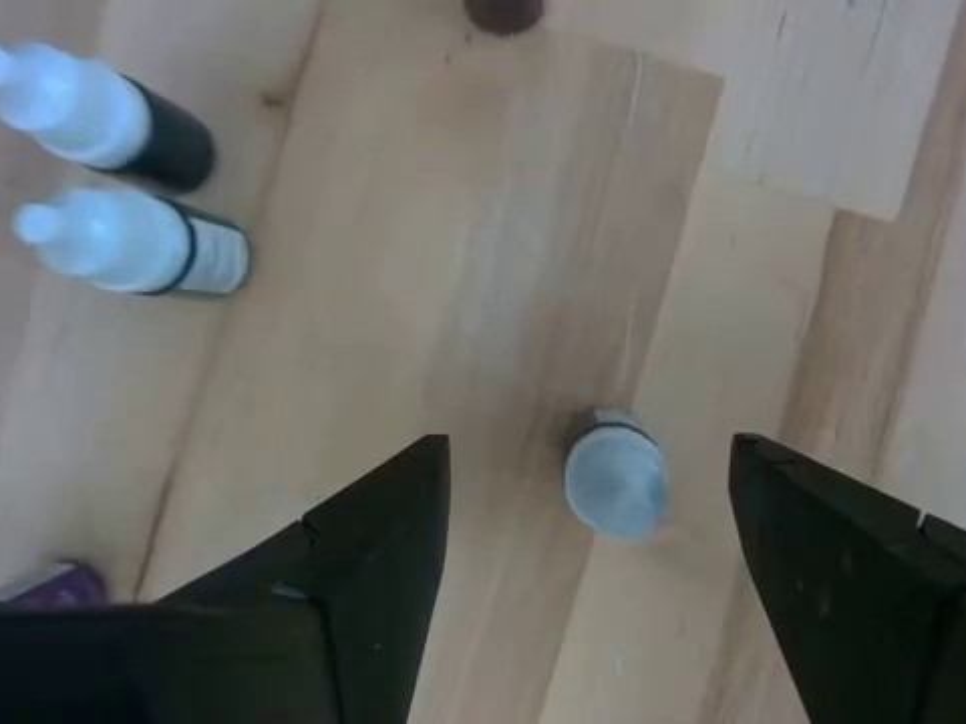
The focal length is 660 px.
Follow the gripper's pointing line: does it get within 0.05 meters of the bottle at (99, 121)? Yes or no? No.
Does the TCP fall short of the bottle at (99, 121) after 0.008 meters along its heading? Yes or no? Yes.
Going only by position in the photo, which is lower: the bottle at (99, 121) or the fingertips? The fingertips.
